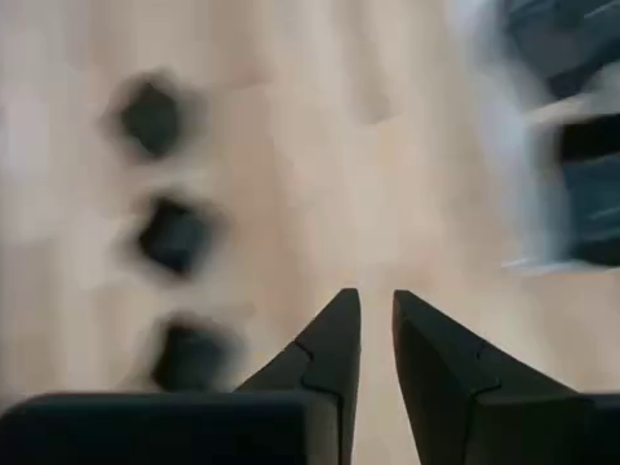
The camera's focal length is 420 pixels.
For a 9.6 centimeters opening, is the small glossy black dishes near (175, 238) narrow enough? yes
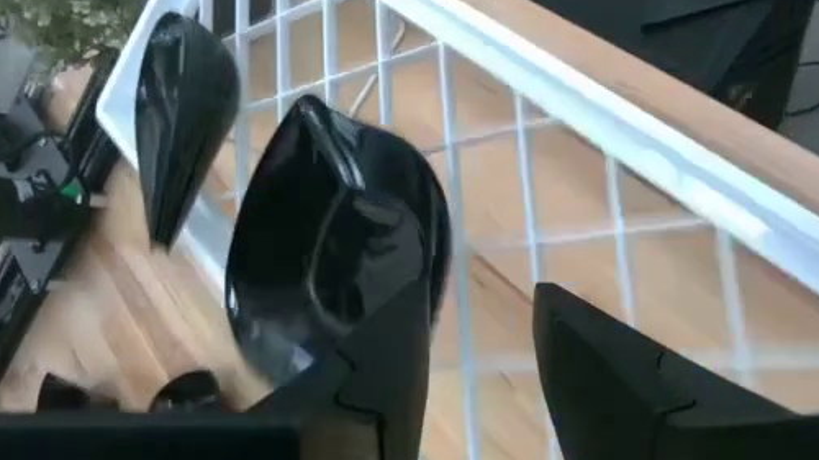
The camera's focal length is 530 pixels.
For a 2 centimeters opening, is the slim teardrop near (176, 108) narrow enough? no
